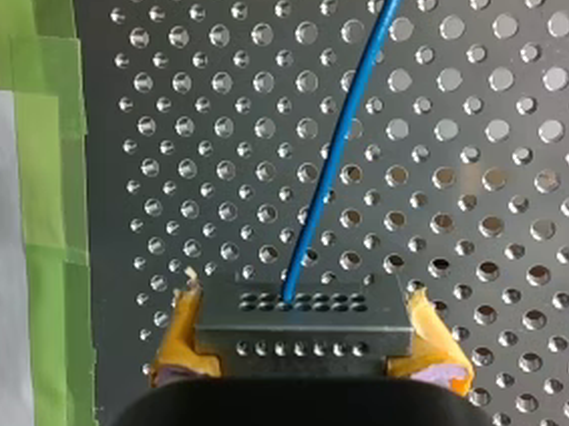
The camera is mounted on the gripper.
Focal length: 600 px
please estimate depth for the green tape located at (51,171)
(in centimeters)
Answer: Its depth is about 31.7 cm.
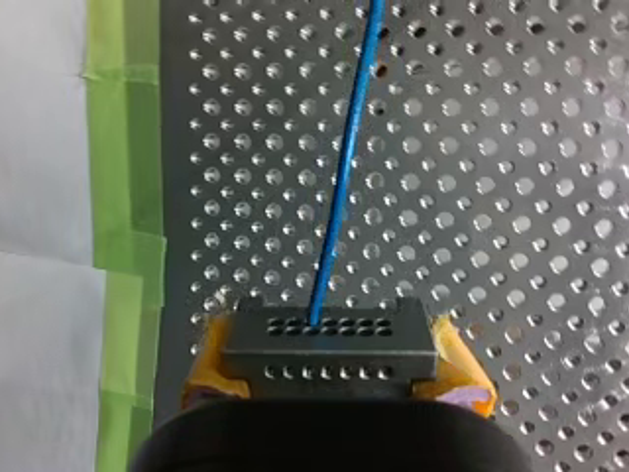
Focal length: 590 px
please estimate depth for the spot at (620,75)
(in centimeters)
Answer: Its depth is about 29.7 cm.
